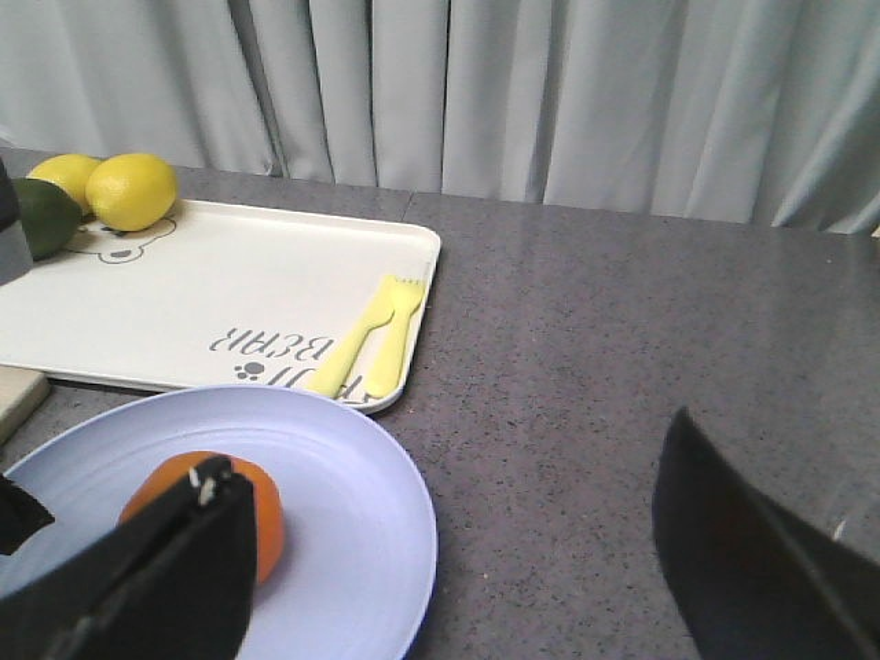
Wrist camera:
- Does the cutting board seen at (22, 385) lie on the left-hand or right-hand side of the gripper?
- left
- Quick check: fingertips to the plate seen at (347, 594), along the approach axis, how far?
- 162 mm
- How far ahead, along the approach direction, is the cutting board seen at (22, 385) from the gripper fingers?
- 279 mm
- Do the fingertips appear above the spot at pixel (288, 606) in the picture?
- yes
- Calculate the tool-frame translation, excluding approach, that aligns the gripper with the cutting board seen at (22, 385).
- 259 mm left, 118 mm down
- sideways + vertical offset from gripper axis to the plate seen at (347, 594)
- 47 mm left, 171 mm down
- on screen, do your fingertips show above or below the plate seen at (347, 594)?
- above
